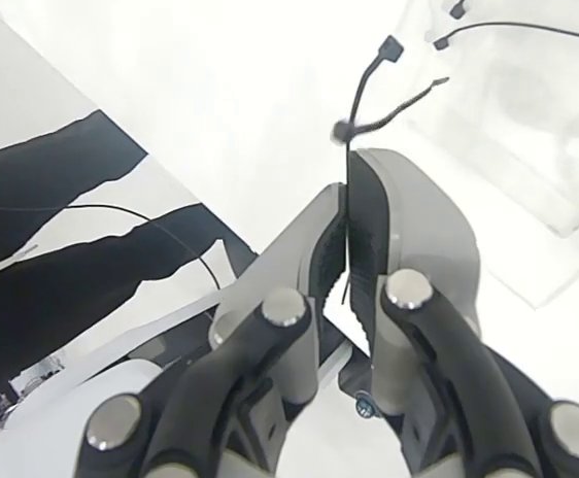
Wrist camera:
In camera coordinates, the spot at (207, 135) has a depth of 296 mm.
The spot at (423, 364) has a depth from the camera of 80 mm.
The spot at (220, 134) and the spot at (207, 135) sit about 14 mm from each other.
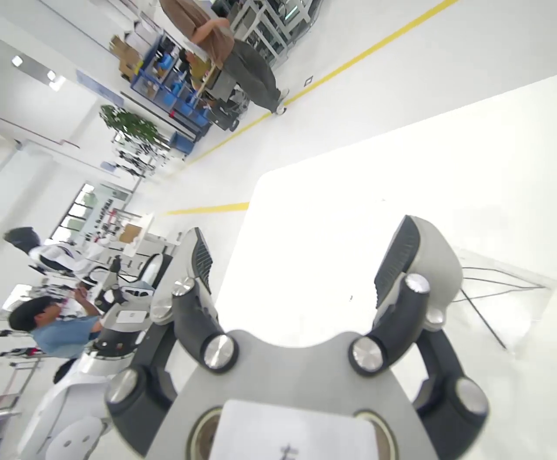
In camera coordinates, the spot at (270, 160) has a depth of 2256 mm.
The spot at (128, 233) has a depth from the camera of 2497 mm.
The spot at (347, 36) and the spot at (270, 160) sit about 1643 mm from each other.
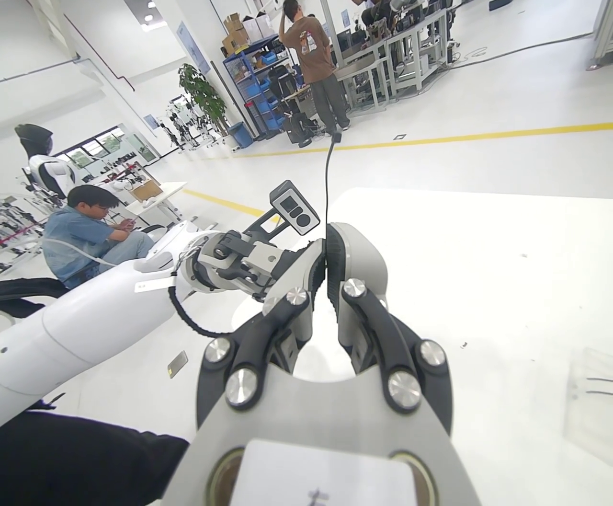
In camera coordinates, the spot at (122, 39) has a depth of 4689 mm.
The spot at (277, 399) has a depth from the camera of 58 mm.
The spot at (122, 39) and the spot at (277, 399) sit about 7795 mm from each other.
